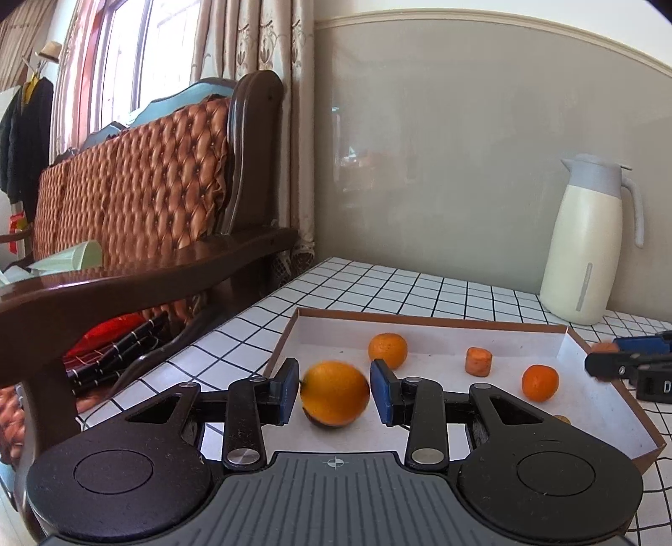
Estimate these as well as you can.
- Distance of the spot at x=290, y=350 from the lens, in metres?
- That's 0.304 m.
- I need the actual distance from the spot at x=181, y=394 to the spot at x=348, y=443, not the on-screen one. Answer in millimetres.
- roughly 171 mm
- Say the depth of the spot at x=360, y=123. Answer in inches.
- 23.0 in or so.
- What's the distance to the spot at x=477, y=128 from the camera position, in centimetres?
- It's roughly 49.4 cm from the lens.
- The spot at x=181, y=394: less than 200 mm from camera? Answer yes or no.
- Yes
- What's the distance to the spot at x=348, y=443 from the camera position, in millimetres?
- The spot at x=348, y=443 sits about 221 mm away.
